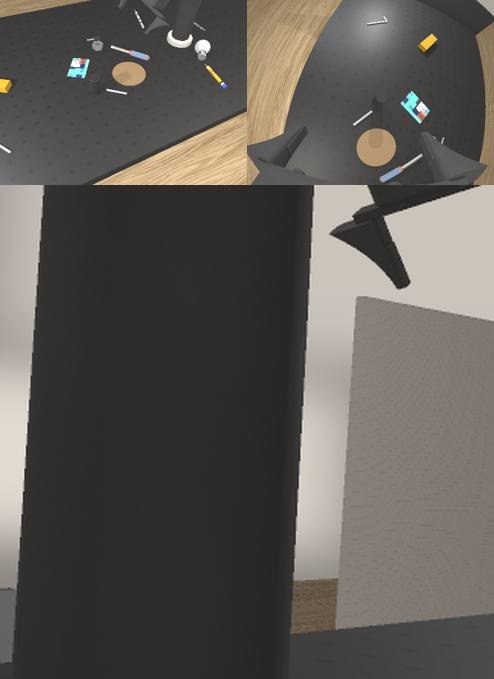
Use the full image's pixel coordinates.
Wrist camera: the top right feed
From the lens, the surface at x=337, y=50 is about 35 cm away.
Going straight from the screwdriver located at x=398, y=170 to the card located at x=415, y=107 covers 19 cm.
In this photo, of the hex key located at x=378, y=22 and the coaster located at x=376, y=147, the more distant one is the hex key.
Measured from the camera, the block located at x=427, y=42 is 39 cm away.
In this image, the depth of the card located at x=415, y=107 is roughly 35 cm.
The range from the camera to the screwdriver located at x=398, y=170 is 28 cm.
